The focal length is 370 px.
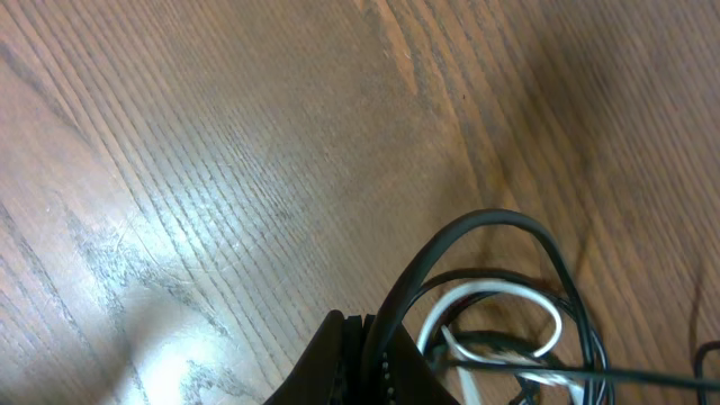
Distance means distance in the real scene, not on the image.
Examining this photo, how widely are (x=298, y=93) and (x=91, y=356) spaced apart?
0.212 meters

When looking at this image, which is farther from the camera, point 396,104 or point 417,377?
point 396,104

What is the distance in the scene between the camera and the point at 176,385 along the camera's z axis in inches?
9.26

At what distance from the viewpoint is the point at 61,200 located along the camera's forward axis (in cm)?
22.1

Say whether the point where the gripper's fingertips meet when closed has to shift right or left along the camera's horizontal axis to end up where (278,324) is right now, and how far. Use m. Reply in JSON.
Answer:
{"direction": "left", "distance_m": 0.053}

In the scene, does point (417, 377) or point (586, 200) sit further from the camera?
point (586, 200)

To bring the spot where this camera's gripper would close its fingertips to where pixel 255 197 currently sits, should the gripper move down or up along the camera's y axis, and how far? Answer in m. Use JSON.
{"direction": "up", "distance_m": 0.037}

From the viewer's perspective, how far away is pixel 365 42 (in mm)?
221

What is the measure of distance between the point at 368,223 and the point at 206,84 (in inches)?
5.09

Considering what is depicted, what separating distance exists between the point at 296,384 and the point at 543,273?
0.723 ft

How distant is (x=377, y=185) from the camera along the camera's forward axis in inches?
9.02

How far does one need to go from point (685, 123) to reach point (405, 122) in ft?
0.601

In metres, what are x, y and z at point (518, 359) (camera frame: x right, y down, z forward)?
(0.103, 0.104, 0.241)

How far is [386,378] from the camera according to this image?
6.7 centimetres

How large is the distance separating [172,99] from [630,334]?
1.097ft

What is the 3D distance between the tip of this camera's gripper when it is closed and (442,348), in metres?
0.164

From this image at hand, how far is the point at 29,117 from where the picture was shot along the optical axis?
0.216 meters

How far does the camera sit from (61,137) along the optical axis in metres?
0.218

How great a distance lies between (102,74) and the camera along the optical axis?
0.709 feet

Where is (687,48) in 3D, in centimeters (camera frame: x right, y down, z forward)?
(20.7, -9.8, 23.0)

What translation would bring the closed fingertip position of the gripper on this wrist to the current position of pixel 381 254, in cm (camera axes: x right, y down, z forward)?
(1.3, -0.1, 13.8)

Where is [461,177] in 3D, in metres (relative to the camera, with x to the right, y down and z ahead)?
(0.063, -0.016, 0.231)

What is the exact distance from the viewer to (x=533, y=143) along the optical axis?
0.759 ft

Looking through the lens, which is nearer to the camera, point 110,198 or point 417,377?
point 417,377

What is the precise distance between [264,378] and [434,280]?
0.128m
